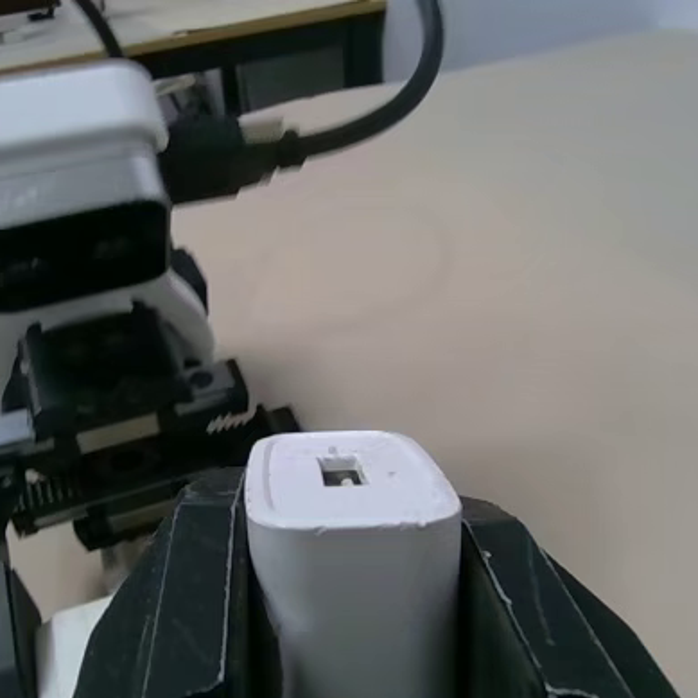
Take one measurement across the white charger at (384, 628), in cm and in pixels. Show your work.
True size: about 1.8 cm
Edge pixels: (274, 625), (453, 631)
Size in pixels = sqrt((453 - 274)^2 + (631 - 625)^2) = 179 px
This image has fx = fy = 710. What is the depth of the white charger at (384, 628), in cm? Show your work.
Distance = focal length * true size / size in pixels = 710 * 1.8 / 179 = 7.1 cm
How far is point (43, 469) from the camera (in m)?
0.171
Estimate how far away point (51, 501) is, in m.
0.178
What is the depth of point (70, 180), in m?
0.131
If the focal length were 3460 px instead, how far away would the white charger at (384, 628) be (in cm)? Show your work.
Distance = focal length * true size / size in pixels = 3460 * 1.8 / 179 = 34.8 cm
